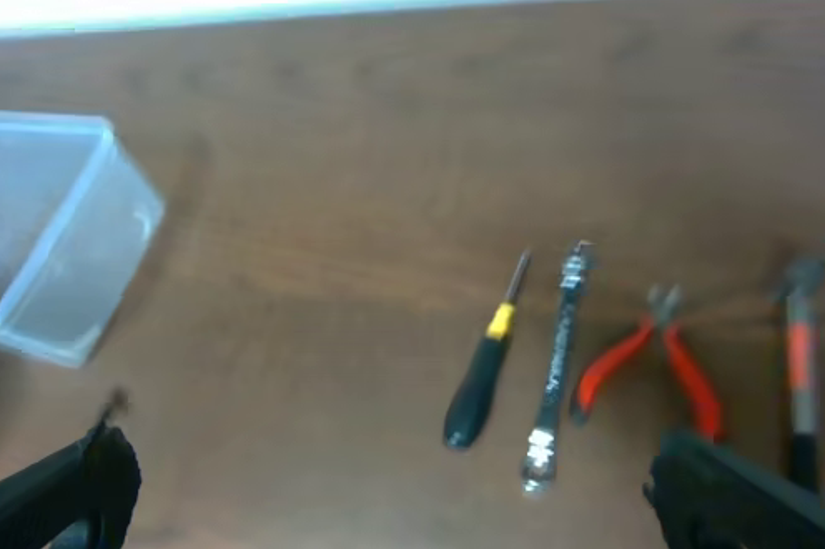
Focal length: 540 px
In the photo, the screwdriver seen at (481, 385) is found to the right of the gripper.
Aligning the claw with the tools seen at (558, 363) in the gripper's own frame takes 108 mm to the right and 126 mm down.
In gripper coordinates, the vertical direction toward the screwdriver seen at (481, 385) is down.
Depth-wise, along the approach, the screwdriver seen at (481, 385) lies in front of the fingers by 209 mm.
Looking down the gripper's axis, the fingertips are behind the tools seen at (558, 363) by 222 mm.
